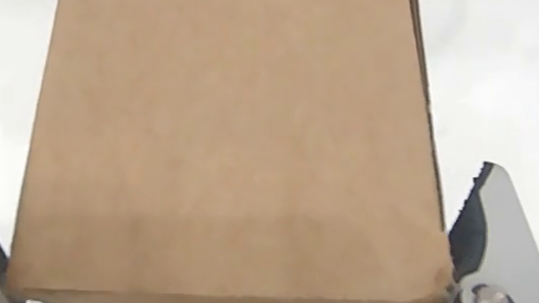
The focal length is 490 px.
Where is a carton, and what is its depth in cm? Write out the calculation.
Pixel: (228, 107)
Opposite edges: (42, 86), (436, 157)
Size in the image = √((436 − 42)² + (157 − 86)²) = 400 px
True size ≈ 8.3 cm
Distance from the camera = focal length × true size ÷ size in the image = 490 × 8.3 ÷ 400 = 10.2 cm
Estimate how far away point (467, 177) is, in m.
0.180
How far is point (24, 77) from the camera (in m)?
0.194
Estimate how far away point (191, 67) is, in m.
0.105
